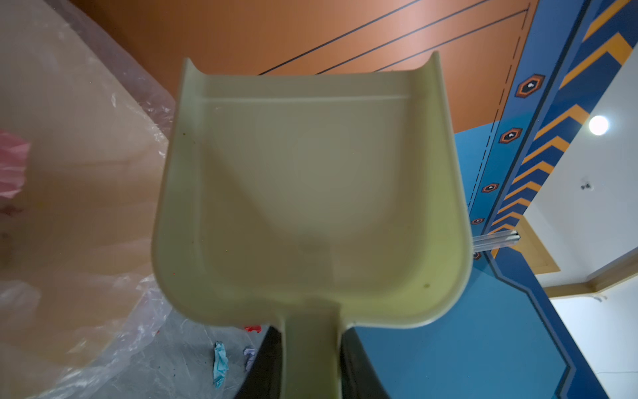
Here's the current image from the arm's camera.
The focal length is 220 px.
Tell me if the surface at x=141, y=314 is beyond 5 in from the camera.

Yes.

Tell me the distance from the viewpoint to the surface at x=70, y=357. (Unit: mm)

About 136 mm.

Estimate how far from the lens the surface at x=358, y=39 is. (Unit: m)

0.37 m from the camera.

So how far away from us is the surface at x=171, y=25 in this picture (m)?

Roughly 0.34 m.

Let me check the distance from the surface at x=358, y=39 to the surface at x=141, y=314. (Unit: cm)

Just about 43 cm.

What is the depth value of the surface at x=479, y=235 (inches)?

About 35 in from the camera.

